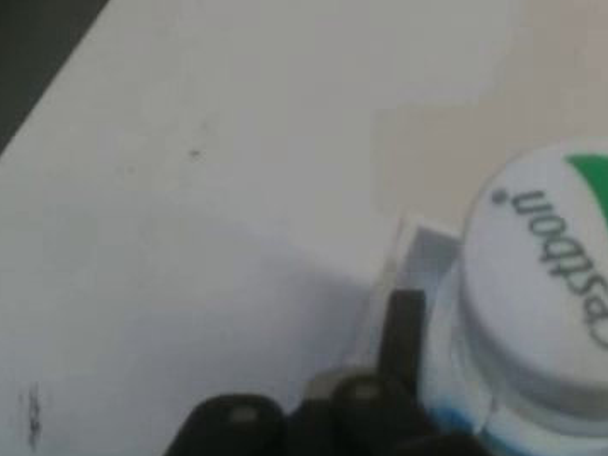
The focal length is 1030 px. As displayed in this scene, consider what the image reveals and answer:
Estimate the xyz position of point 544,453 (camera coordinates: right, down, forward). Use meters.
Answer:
(0.032, 0.030, 0.139)

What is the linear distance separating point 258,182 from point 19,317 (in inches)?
3.43

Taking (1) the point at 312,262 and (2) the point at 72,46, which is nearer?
(1) the point at 312,262

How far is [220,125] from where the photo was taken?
0.357 m

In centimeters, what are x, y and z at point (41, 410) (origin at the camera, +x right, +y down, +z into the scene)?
(-8.0, 5.6, 33.0)

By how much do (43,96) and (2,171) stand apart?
0.031m

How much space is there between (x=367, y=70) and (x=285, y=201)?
0.056m

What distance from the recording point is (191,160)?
353 millimetres

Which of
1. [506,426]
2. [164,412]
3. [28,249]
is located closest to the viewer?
[506,426]

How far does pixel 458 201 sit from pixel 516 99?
0.138 ft

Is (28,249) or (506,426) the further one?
(28,249)

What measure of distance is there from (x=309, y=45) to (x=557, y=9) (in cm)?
8.8

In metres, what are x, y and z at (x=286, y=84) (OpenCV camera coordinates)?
(-0.006, -0.050, 0.358)

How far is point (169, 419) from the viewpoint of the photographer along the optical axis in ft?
1.057

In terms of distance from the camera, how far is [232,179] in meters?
0.348

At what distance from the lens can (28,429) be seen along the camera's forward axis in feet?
1.076

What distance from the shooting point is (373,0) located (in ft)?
1.199

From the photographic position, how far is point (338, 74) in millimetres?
357

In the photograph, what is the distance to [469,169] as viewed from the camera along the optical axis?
1.101ft

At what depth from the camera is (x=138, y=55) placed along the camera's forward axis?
0.372 metres

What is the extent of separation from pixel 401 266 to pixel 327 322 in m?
0.029

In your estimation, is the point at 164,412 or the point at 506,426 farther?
the point at 164,412

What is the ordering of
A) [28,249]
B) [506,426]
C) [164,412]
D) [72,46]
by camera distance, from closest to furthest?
[506,426], [164,412], [28,249], [72,46]
